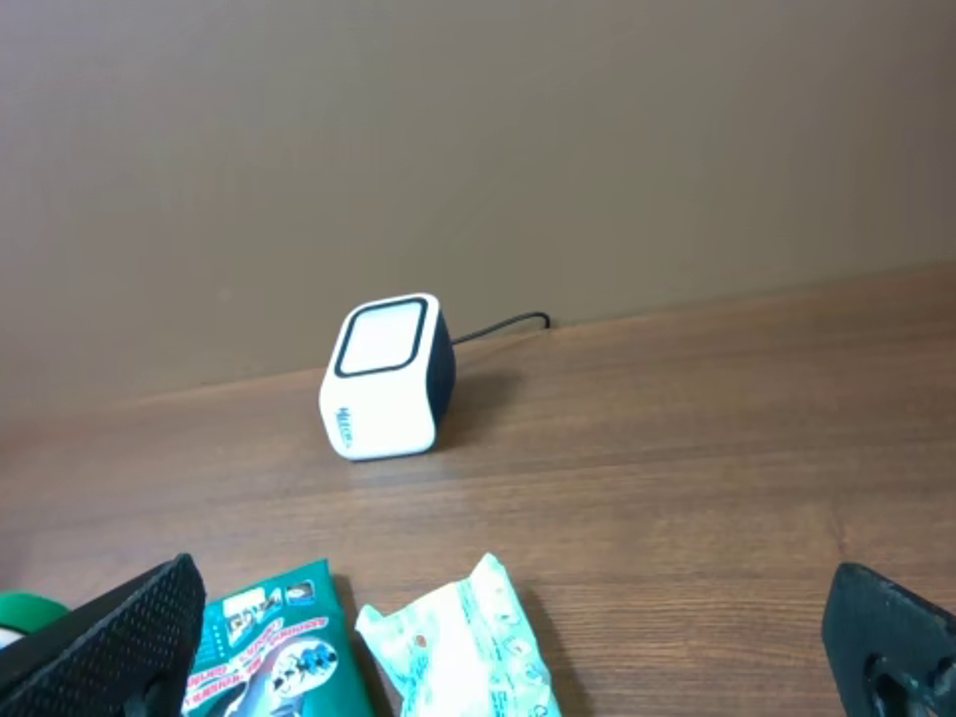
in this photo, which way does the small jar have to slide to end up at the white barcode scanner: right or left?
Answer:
right
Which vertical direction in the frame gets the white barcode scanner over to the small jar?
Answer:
down
